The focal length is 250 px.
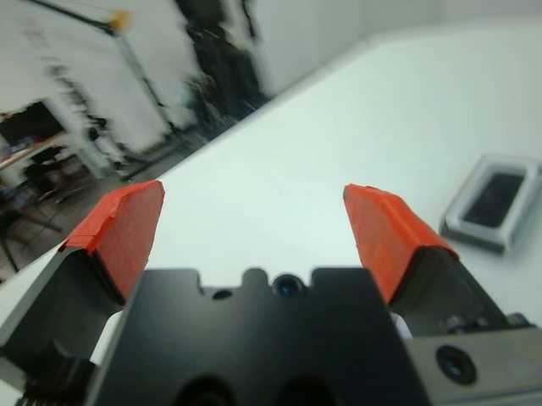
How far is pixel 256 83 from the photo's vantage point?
2.145 metres

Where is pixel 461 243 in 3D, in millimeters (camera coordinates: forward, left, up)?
(217, -178, -26)

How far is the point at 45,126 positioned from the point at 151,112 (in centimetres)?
105.5

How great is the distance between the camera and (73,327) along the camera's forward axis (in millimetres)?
68

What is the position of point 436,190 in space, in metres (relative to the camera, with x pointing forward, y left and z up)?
(0.279, -0.199, 0.024)

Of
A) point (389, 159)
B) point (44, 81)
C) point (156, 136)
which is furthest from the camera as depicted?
point (156, 136)

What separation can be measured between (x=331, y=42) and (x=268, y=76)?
883 millimetres

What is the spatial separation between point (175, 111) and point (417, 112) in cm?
318.1

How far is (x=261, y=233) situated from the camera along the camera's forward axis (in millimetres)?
326

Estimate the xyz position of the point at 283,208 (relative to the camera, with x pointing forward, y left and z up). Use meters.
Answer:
(0.351, -0.039, 0.006)

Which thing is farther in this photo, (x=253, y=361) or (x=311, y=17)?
(x=311, y=17)

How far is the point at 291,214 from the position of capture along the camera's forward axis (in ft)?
1.095

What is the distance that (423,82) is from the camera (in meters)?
0.513

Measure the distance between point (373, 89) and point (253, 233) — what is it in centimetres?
48.0

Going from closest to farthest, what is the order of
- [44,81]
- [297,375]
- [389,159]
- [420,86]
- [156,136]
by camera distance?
[297,375] → [389,159] → [420,86] → [44,81] → [156,136]

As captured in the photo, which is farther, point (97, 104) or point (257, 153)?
point (97, 104)

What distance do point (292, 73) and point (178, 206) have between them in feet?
10.156

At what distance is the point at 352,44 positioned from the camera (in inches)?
123.44

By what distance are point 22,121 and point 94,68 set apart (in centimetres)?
88.1

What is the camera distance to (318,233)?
291 mm

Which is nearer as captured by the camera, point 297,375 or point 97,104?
point 297,375

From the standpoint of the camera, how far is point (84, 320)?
0.238 ft

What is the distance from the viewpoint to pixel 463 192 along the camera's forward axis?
0.241 metres
